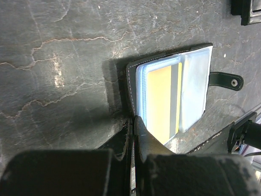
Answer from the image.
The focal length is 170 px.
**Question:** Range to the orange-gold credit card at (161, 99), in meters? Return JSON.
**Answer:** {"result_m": 0.165}

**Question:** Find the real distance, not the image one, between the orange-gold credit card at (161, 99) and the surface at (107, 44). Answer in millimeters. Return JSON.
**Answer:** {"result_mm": 75}

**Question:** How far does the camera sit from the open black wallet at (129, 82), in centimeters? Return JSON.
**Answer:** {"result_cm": 13.8}

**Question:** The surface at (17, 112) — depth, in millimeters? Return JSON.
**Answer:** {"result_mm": 98}

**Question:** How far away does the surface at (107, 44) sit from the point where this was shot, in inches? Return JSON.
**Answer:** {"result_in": 4.9}

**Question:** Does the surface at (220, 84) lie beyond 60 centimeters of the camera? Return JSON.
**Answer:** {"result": false}

